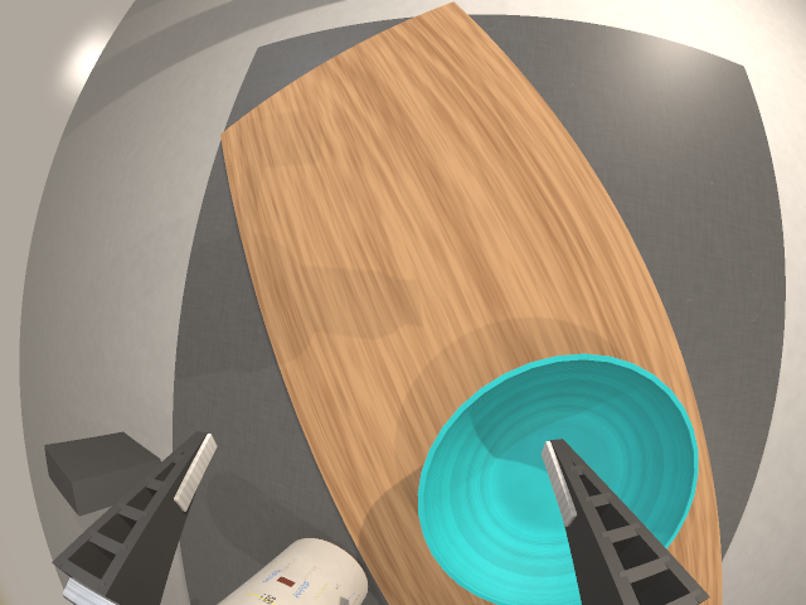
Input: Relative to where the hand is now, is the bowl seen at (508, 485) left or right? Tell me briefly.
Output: Right, I think.
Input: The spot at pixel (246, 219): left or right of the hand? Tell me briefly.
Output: Easy: left.
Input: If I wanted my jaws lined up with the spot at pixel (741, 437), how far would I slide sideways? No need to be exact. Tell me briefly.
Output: From here, 0.25 m to the right.
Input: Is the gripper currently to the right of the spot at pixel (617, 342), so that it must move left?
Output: No.
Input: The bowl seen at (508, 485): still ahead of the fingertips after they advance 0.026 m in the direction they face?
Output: Yes.
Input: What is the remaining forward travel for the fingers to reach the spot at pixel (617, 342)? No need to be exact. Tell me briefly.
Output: About 0.09 m.
